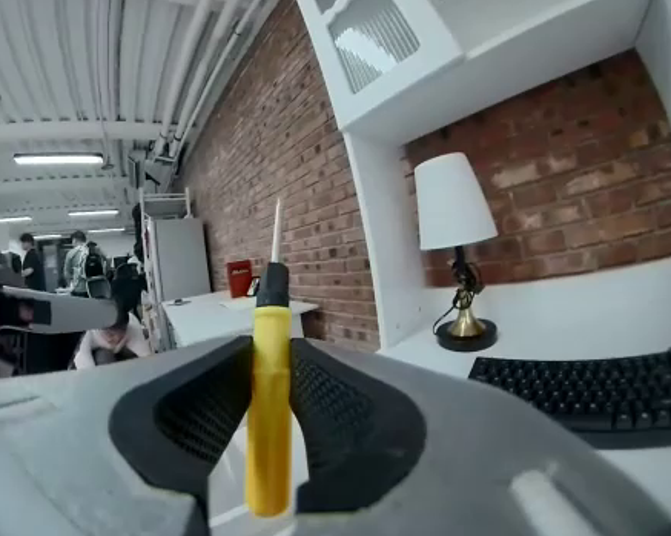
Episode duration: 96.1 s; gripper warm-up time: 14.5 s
### Identify the one closer to the camera: the screwdriver @ column 267, row 429 or the spot at column 360, row 315.
screwdriver @ column 267, row 429

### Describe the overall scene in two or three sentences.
A gripper holds a slim yellow and black tool with a pale tip in front of a white desk and shelving unit set against a brick wall. A lamp and a black keyboard sit on the desk. In the background on the left, several people are in a large room with a white ceiling and long strip lights.

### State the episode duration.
The episode lasted 96.1 s.

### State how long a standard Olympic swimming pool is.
A standard Olympic swimming pool is 50 metres long.

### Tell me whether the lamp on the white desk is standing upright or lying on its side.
The lamp is standing upright.

### Which sits in front relative to the camera, the spot at column 105, row 129 or the spot at column 441, row 341?
spot at column 441, row 341

### How much distance lies between the screwdriver @ column 267, row 429 and the spot at column 360, row 315, point to point? Measure in meters.
0.89

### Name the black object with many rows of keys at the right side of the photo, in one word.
Keyboard

### Tell me the distance from the viewpoint to the spot at column 191, row 215. Measure in meters.
2.37

